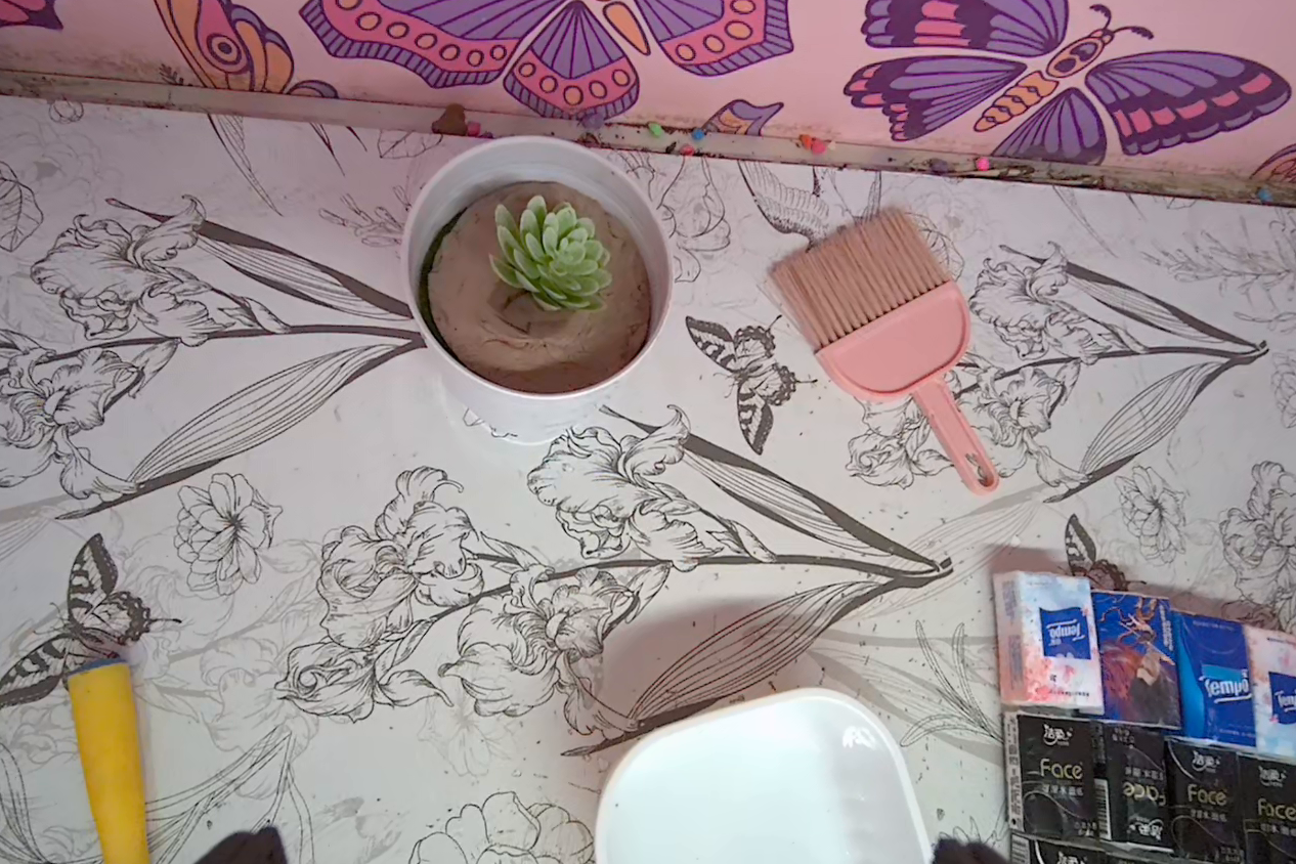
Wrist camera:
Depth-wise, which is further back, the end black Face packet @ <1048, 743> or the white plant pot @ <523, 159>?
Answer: The end black Face packet, I'd say.
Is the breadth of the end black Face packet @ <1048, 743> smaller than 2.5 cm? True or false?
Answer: False
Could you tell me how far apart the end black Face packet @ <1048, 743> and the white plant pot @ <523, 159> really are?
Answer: Estimated: 42.6 cm.
